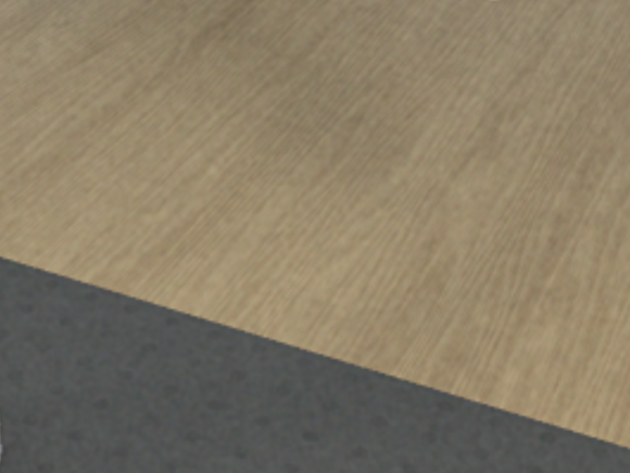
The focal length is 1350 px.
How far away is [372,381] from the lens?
3.780ft

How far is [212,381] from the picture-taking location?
3.740 feet

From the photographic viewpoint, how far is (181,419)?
43.21 inches

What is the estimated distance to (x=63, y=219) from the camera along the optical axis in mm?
2572
